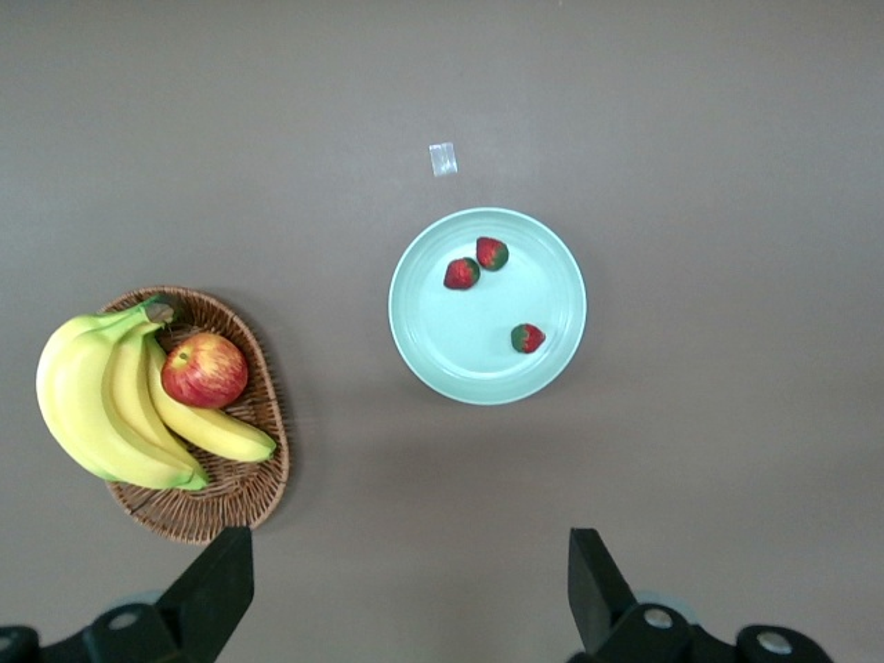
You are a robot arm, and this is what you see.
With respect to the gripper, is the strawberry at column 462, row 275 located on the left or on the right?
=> right
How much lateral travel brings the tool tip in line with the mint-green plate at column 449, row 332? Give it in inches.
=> 0.5 inches right
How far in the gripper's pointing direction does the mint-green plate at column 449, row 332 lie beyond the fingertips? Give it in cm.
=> 39.7 centimeters
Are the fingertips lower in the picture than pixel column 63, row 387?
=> yes
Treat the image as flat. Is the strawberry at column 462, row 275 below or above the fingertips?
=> above
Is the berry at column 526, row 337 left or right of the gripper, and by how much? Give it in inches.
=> 3.5 inches right
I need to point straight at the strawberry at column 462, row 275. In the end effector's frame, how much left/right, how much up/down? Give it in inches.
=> 1.0 inches right; 3.6 inches up
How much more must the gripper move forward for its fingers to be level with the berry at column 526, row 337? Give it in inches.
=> 14.6 inches
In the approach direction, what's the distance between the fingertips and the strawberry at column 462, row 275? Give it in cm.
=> 37.8 centimeters
